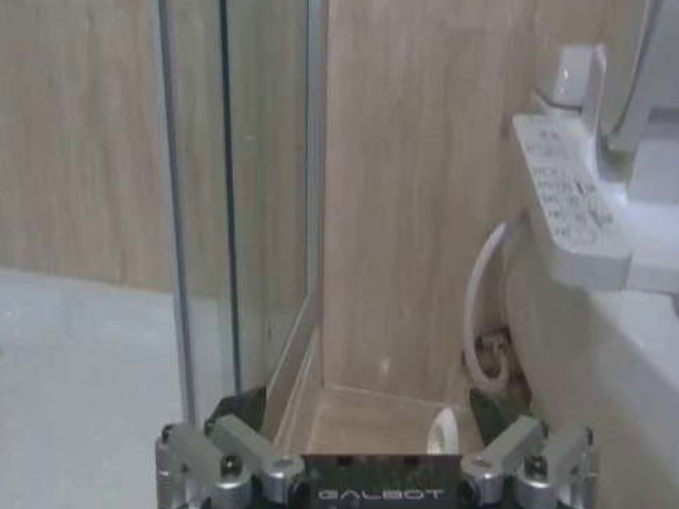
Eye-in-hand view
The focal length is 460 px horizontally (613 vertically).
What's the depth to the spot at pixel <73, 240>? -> approx. 1.020 metres
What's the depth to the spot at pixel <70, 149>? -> approx. 0.972 metres
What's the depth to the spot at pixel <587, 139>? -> approx. 0.559 metres
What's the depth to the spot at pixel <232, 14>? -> approx. 0.471 metres
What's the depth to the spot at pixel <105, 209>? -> approx. 0.990 metres
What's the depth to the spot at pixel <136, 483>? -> approx. 0.621 metres
